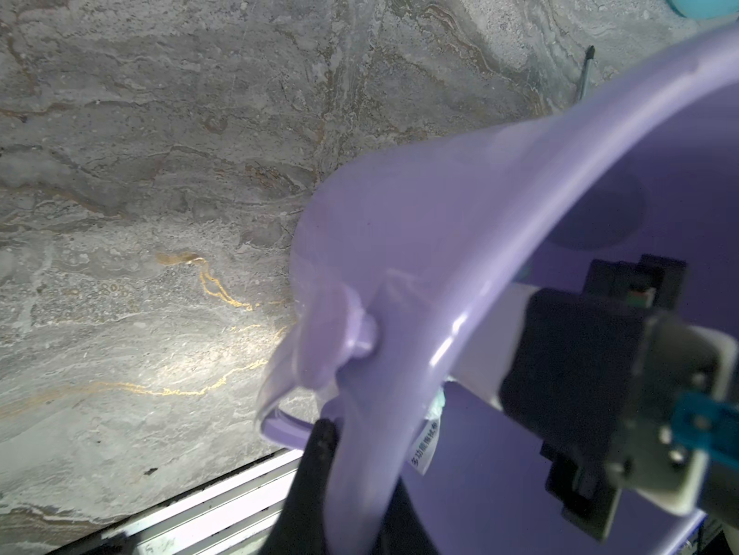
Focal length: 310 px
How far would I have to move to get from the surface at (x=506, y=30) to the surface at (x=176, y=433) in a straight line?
~408 mm

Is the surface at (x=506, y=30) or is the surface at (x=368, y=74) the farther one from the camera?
the surface at (x=506, y=30)

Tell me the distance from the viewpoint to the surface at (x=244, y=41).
~188 mm

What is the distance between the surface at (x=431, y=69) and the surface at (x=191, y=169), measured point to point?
~200 mm

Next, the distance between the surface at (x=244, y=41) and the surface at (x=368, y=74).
~89 mm

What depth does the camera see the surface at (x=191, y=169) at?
~188 mm

